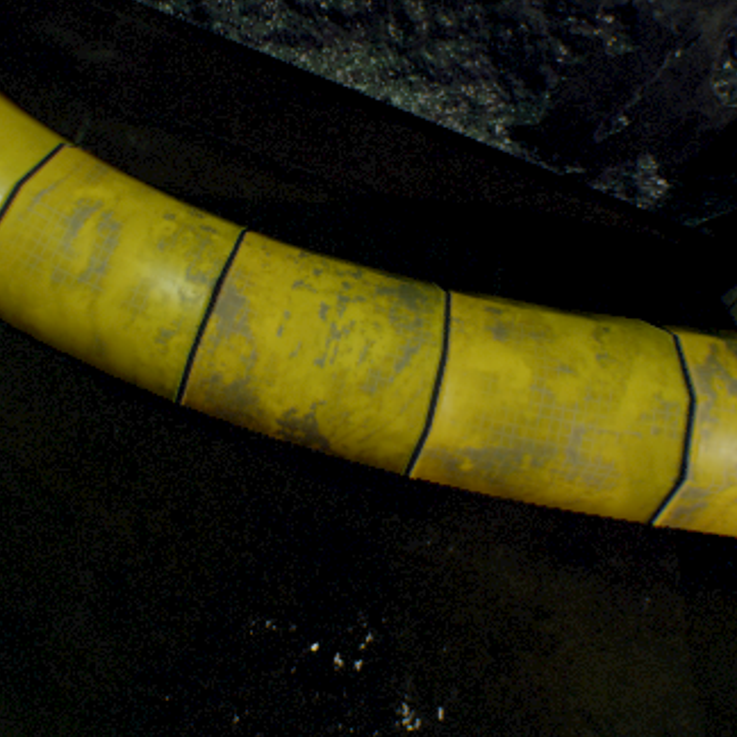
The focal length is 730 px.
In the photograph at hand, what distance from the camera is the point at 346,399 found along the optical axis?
1.40 m

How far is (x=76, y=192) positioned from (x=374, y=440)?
0.76 metres

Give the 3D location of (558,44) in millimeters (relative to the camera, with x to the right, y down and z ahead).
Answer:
(492, -875, 1948)

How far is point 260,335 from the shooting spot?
54.0 inches

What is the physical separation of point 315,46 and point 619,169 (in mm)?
985

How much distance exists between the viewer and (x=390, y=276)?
1532 millimetres

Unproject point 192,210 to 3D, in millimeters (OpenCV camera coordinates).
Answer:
(-367, -329, 1426)

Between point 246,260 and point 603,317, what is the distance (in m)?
0.77

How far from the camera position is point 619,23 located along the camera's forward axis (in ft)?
6.30

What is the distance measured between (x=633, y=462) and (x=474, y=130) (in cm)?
110

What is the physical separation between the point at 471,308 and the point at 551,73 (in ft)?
2.99

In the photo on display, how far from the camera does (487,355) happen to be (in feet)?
4.69

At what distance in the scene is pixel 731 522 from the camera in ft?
5.16

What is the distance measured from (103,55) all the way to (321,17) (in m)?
0.59

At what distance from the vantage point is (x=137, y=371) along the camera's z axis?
4.64 ft

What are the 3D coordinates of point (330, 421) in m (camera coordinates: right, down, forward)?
(-0.08, 0.09, 1.44)

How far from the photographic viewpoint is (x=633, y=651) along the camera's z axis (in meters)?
1.98

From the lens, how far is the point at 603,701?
6.06 ft
